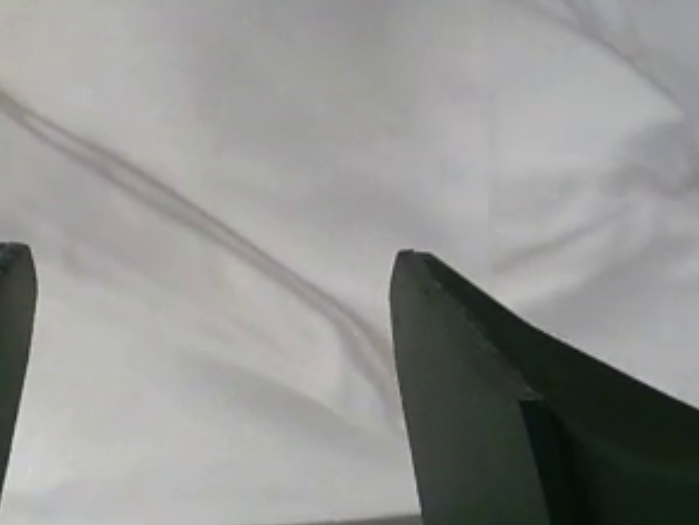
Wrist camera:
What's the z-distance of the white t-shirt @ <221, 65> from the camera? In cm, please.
23
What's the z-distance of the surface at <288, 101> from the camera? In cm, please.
23
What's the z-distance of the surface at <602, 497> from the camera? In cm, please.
7
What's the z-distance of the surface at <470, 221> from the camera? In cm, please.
24
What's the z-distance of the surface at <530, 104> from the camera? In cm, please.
22
